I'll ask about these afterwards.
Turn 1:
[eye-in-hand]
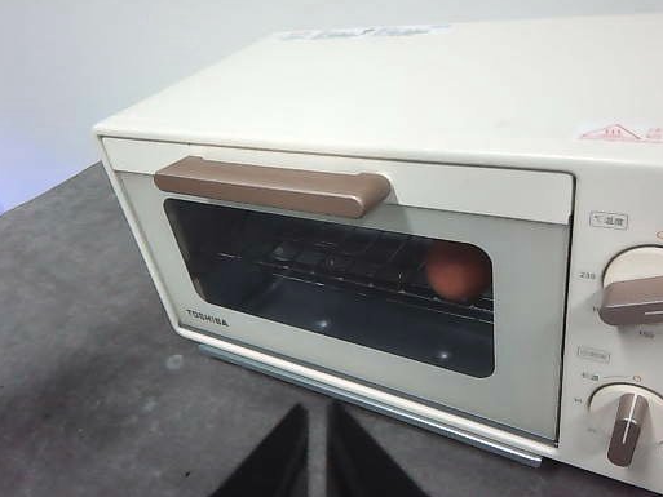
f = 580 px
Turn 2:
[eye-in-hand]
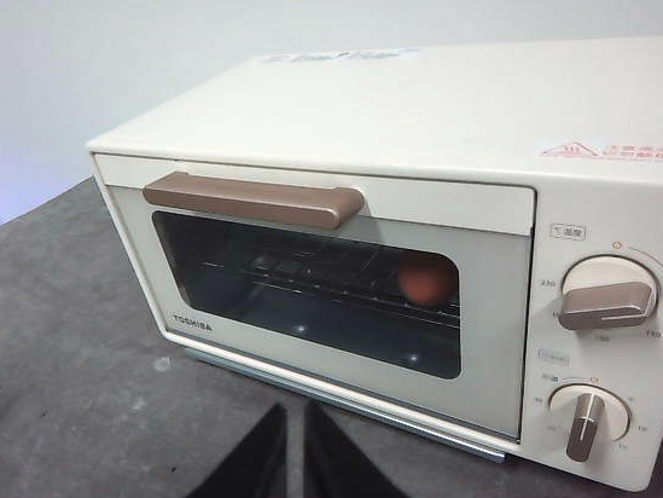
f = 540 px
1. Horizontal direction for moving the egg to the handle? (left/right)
left
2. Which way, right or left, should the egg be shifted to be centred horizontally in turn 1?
left
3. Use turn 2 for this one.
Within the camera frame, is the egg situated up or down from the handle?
down
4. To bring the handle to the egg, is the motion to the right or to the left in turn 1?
right
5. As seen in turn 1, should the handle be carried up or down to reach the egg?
down
